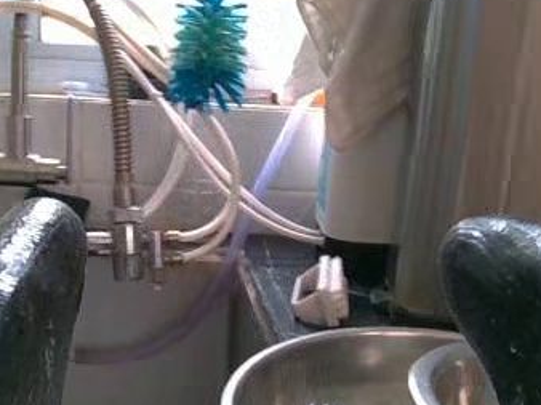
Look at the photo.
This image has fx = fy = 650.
Prompt: Is the spot at pixel (119, 250) less than 30 cm away from where the picture was taken? Return a boolean.
Response: False

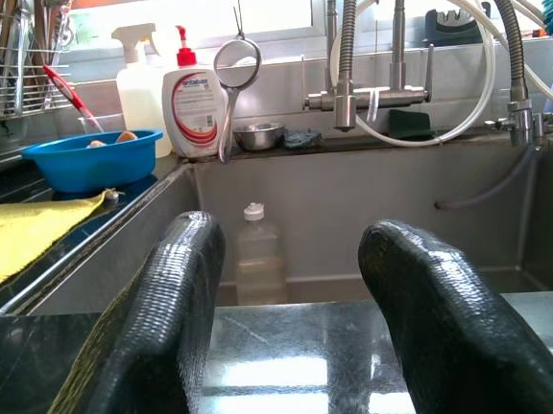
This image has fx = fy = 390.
Prompt: Is the spot at pixel (311, 165) less than 30 cm away from where the picture was taken? Return a boolean.
Response: False

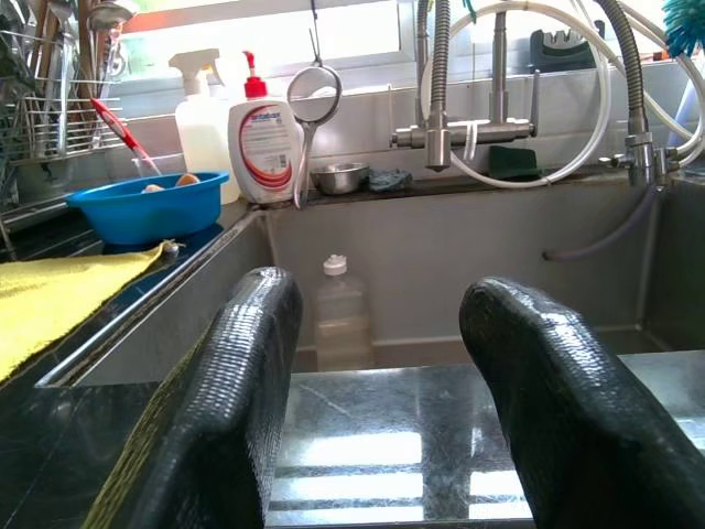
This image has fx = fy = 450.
Prompt: Is the spot at pixel (188, 29) less than 100 cm away from where the picture was taken? Return a boolean.
Response: True

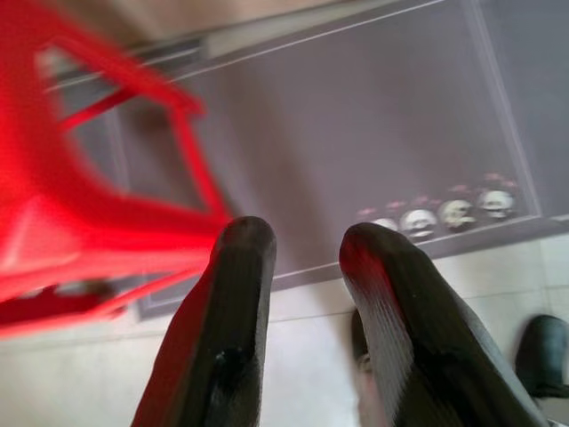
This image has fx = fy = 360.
Prompt: Is the spot at pixel (319, 318) less than 40 cm away from where the picture was taken? Return a boolean.
Response: False

